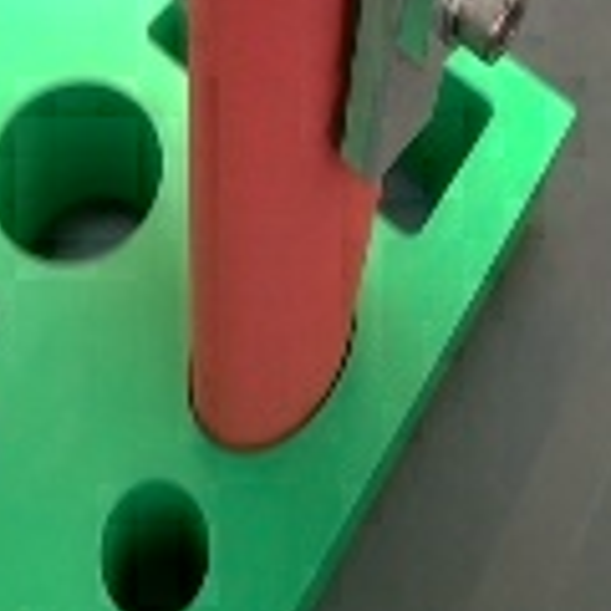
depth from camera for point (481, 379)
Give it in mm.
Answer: 283 millimetres
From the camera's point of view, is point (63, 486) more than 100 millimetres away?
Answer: Yes
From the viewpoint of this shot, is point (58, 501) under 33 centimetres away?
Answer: Yes
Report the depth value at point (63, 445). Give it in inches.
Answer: 8.1 inches
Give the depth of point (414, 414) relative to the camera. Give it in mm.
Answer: 244 millimetres
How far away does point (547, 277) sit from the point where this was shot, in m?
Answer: 0.301 metres
